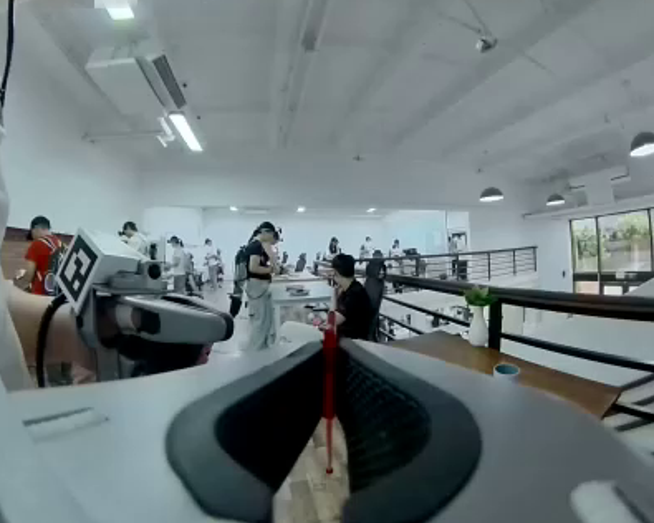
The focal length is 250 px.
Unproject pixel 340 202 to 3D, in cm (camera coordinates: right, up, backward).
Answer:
(31.6, 141.2, -588.1)

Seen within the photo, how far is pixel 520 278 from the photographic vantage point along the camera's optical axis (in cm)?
686.9

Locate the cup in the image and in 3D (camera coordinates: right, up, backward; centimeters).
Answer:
(505,369), at (63.2, -41.1, -76.5)

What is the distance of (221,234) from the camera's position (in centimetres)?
622.8

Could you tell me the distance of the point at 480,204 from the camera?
6.461 meters

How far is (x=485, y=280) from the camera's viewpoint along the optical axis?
6851 mm

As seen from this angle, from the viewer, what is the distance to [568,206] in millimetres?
5665

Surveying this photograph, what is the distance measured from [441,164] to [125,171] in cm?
793.0

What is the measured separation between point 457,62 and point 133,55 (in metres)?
4.172

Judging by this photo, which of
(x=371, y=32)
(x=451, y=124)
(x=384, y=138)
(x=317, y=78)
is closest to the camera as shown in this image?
(x=371, y=32)

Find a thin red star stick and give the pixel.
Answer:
(327,409)

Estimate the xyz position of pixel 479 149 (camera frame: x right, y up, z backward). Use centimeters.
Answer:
(400.4, 282.6, -545.5)

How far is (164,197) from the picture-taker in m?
5.217

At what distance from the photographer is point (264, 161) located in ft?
17.721

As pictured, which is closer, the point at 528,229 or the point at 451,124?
the point at 451,124

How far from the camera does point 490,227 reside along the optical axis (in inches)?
261.91

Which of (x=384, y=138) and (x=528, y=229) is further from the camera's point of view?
(x=528, y=229)

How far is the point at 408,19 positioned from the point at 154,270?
3.539 metres

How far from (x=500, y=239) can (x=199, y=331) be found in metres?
8.566
